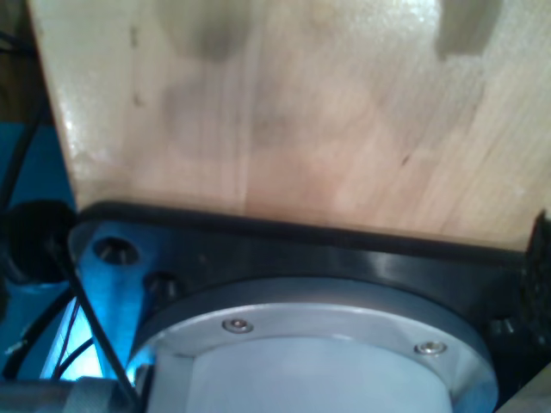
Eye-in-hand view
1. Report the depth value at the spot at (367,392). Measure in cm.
From the viewpoint of this photo, the spot at (367,392) is 13.4 centimeters away.
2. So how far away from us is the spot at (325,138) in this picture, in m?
In this image, the depth of the spot at (325,138) is roughly 0.114 meters.
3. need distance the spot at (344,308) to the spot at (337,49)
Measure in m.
The distance from the spot at (344,308) to the spot at (337,49) is 0.066 meters.
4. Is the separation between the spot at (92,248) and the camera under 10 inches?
yep
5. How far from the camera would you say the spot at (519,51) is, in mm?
The spot at (519,51) lies at roughly 96 millimeters from the camera.
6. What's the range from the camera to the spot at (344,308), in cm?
The camera is separated from the spot at (344,308) by 13.4 centimeters.
